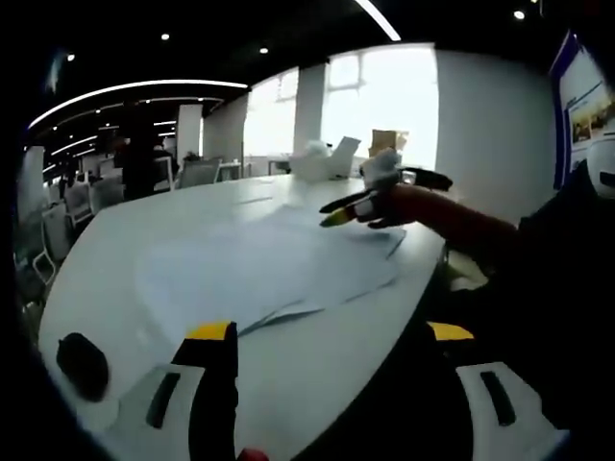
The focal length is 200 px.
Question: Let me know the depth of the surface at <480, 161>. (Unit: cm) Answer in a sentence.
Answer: The depth is 161.4 cm.

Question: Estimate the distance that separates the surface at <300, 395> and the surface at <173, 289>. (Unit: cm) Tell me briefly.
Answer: Roughly 19.7 cm in a straight line.

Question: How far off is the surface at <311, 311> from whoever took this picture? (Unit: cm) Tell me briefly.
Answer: Estimated at 19.7 cm.

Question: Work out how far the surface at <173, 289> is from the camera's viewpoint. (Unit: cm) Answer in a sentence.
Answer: It's roughly 19.4 cm from the lens.

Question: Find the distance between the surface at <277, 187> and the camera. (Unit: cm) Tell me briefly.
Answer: Looks like 90.3 cm.

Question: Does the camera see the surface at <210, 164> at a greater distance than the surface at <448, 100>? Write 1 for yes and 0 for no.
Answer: 0

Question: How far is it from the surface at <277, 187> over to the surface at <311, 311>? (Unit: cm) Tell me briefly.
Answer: Roughly 78.7 cm in a straight line.

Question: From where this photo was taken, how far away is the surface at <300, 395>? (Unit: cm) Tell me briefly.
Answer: 10.8 cm or so.

